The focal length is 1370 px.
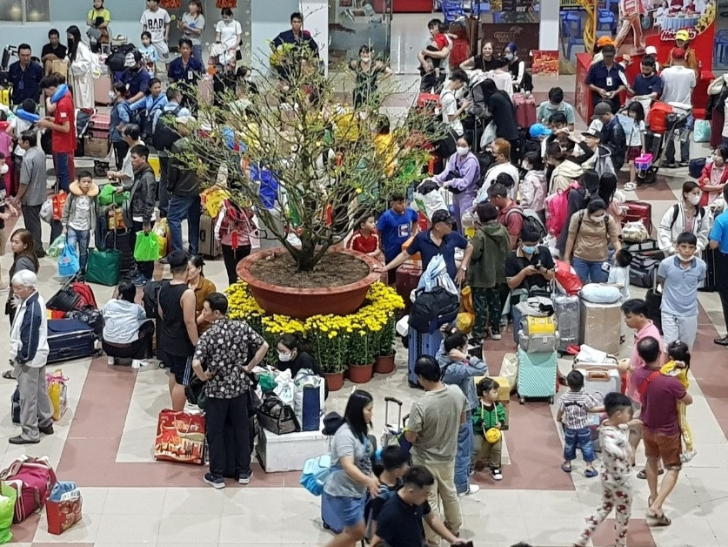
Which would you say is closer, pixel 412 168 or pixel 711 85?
pixel 412 168

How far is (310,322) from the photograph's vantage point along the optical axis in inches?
480

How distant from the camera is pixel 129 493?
10.5 meters

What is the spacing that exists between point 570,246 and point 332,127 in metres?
2.73

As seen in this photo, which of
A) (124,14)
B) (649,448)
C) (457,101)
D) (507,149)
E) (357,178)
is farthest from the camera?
(124,14)

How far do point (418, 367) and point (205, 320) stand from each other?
8.60 feet

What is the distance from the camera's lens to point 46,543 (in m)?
9.80

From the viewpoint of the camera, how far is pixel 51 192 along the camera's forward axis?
17266 millimetres

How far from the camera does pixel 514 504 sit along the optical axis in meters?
10.5

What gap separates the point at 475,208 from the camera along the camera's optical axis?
13579mm

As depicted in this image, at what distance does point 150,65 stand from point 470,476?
12092 mm

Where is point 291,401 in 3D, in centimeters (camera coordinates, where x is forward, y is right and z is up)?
(1108, -59, -104)

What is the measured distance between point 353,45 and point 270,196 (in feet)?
42.5

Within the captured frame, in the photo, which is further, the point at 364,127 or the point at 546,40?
the point at 546,40

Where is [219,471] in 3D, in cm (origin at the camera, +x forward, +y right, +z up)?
(1065, -113, -155)

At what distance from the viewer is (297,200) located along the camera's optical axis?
12.4 meters

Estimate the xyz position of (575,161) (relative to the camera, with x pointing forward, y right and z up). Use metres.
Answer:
(14.86, 2.29, 1.21)

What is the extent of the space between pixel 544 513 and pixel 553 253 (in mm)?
4406

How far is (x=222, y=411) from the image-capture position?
34.1 ft

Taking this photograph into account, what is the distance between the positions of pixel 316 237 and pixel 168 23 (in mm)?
13516

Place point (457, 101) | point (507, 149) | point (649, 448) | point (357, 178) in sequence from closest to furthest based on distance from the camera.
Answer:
point (649, 448), point (357, 178), point (507, 149), point (457, 101)

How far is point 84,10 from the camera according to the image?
26000 mm
